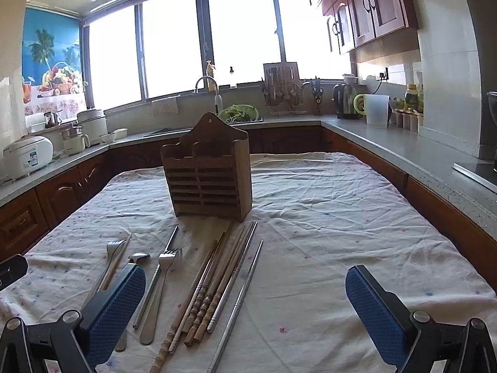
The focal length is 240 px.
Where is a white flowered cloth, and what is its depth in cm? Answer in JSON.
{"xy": [301, 365], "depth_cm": 16.1}
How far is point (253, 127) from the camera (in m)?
1.37
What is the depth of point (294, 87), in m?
1.60
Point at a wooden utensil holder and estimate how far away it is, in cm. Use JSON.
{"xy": [207, 166], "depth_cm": 39.3}
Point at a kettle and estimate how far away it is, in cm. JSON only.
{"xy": [344, 94], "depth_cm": 129.8}
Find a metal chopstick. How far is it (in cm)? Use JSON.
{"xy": [216, 358], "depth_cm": 17.5}
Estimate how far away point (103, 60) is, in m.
1.88
